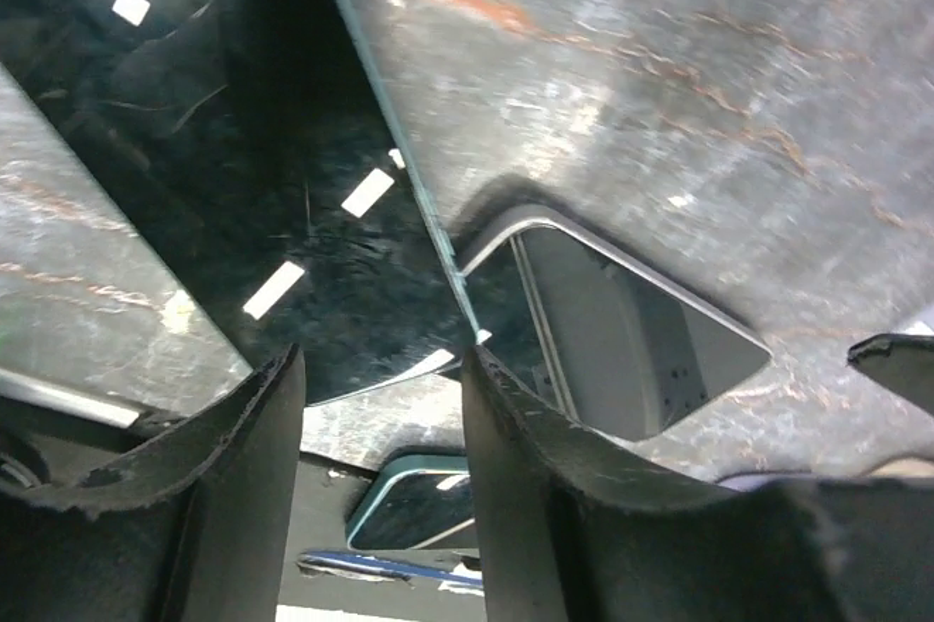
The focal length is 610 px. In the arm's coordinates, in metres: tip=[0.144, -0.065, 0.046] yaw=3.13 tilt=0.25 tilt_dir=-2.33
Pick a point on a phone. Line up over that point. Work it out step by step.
Phone: at (174, 45)
Going straight down, the gripper lands at: (364, 284)
Offset right in the image ≈ -0.037 m
Offset up in the image ≈ 0.068 m
Image right, in the arm's axes = (cos(yaw), sin(yaw)) = (cos(3.13), sin(3.13)) = (-1.000, 0.012)
Image up, in the arm's axes = (-sin(yaw), cos(yaw)) = (-0.012, -1.000)
Move = offset right × image right + offset up × image up = -0.037 × (-1.000, 0.012) + 0.068 × (-0.012, -1.000) = (0.036, -0.068) m
Goal = tip + move = (0.144, -0.065) + (0.036, -0.068) = (0.180, -0.133) m
Length of the move = √(0.036² + (-0.068)²) = 0.077 m
Already lined up (within 0.02 m)? 0.077 ≥ 0.02, so no
